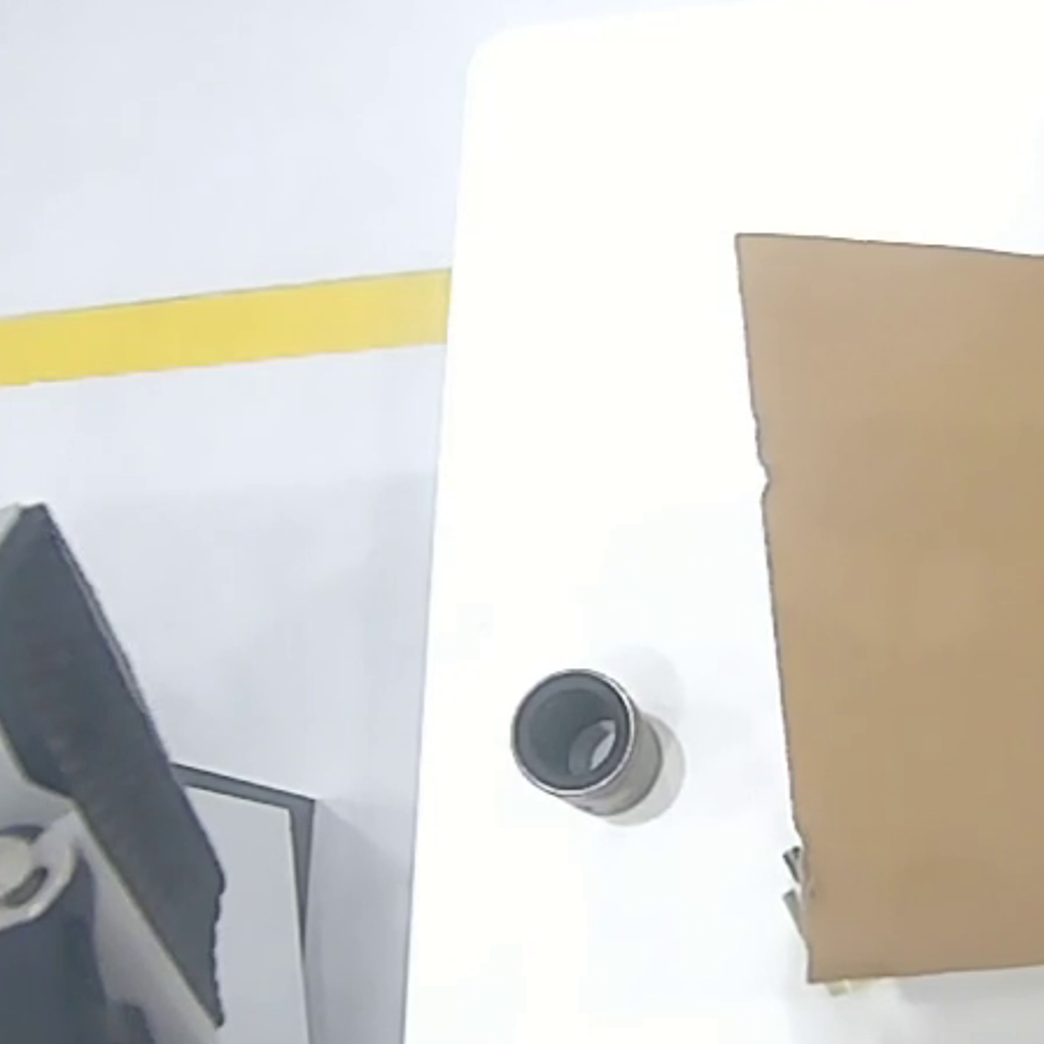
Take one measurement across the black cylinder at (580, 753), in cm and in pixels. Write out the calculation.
Real size ≈ 4.7 cm
Opposite edges: (546, 788), (632, 702)
Apparent size = √((632 - 546)² + (788 - 702)²) = 122 px
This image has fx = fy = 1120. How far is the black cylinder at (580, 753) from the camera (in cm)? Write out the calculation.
Depth = focal length · real size / apparent size = 1120 · 4.7 / 122 = 43.1 cm
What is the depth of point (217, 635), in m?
1.21
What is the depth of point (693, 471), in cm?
55.2
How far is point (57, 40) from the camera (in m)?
1.54
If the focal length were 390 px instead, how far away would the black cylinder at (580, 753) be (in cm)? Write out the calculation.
Depth = focal length · real size / apparent size = 390 · 4.7 / 122 = 15.0 cm
